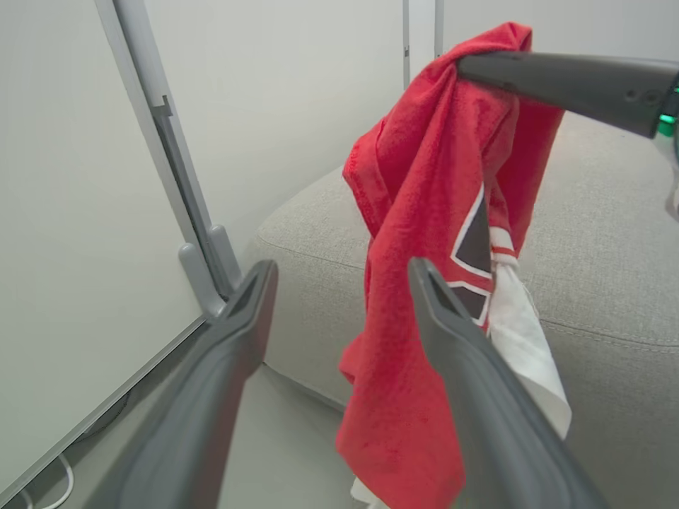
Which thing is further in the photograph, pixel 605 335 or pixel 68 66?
pixel 68 66

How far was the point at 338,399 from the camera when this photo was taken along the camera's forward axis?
1.614 ft

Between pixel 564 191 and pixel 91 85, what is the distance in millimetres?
659

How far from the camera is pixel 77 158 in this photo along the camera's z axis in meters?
0.499

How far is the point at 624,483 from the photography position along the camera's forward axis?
0.939ft

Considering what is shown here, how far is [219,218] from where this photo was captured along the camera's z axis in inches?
29.78

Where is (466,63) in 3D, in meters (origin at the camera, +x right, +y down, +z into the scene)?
(0.056, -0.084, 0.147)

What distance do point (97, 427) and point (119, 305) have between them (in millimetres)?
247

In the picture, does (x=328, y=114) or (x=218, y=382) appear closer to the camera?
(x=218, y=382)

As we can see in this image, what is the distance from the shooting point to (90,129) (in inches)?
19.90

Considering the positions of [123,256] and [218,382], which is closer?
[218,382]

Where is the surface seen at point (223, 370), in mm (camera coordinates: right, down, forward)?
(-24, 24, 72)

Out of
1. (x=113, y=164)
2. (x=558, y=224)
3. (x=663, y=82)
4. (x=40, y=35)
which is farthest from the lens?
(x=113, y=164)

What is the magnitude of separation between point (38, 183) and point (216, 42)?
396 mm

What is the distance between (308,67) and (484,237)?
34.10 inches

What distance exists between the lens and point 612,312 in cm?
27.3

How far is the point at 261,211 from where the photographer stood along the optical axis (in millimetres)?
854

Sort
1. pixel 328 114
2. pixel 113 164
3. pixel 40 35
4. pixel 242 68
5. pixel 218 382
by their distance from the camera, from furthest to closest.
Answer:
pixel 328 114 → pixel 242 68 → pixel 113 164 → pixel 40 35 → pixel 218 382

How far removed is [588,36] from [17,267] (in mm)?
1463

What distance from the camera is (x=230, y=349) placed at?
0.251 ft

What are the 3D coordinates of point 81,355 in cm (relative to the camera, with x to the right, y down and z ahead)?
(-40.7, 16.0, 55.5)

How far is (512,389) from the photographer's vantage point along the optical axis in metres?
0.062

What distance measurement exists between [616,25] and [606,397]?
1.185 metres
